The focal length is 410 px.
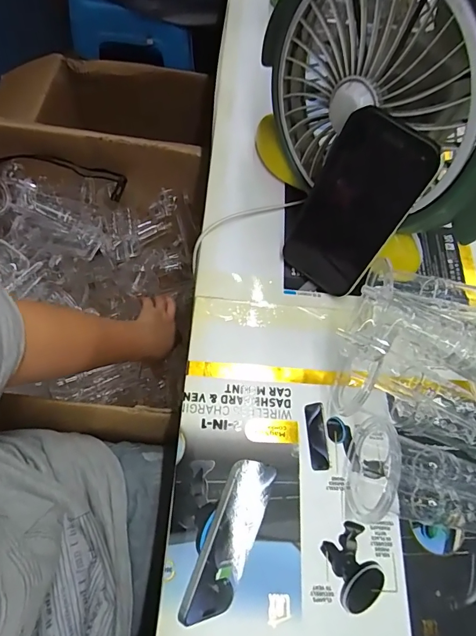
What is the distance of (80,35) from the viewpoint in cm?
101.2

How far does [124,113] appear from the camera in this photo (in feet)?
3.78

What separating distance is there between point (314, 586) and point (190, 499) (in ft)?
0.35

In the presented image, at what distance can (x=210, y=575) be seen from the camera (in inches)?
11.32

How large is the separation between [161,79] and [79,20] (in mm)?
229

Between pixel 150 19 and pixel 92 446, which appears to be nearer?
pixel 92 446

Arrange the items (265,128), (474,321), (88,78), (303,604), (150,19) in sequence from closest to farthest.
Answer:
(303,604)
(474,321)
(265,128)
(150,19)
(88,78)

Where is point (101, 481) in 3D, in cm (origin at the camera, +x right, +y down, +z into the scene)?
(-13.9, 16.6, 41.3)

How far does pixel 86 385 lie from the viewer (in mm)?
623

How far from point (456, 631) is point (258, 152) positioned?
0.45 metres

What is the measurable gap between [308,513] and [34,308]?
0.31 m

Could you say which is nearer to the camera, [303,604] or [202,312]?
[303,604]

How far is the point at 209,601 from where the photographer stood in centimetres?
28.1

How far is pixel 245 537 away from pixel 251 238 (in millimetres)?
262

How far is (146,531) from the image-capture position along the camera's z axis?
41.6 cm

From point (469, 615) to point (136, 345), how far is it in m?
0.40

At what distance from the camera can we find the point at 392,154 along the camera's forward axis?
297 millimetres

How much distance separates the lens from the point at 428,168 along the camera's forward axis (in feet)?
0.94

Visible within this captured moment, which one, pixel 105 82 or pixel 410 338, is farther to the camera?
pixel 105 82

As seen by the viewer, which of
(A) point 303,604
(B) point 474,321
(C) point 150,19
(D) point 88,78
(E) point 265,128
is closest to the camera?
(A) point 303,604

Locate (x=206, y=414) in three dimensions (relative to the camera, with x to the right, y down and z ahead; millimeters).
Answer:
(-26, 79, 333)

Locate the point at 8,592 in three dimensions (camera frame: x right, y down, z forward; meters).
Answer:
(-0.127, 0.152, 0.225)

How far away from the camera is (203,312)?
0.37m
